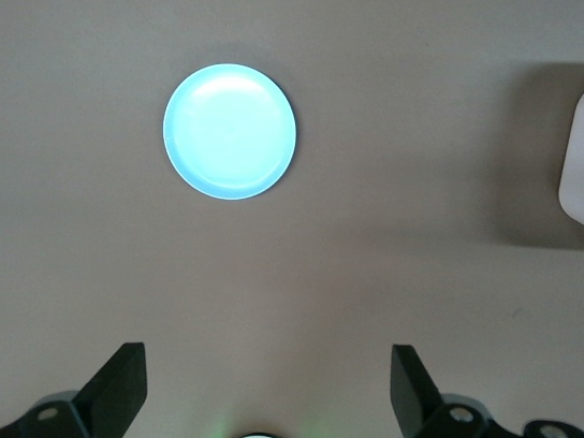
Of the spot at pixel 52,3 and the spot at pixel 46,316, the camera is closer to the spot at pixel 52,3.
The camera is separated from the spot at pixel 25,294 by 0.681 meters.
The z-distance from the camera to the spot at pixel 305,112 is 0.576 meters.
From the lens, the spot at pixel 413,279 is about 0.632 meters away.
